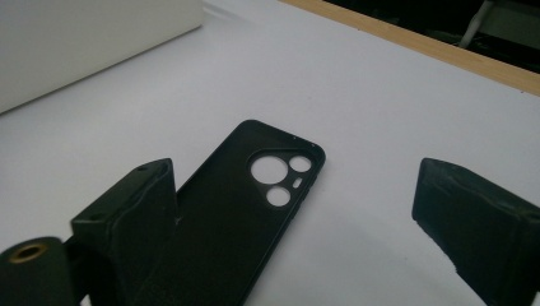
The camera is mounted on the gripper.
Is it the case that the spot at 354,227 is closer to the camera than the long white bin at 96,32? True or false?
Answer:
true
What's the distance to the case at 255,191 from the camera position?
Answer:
20.3 centimeters
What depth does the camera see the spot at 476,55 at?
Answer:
38.2 centimeters
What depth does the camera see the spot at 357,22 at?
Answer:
42.9 centimeters
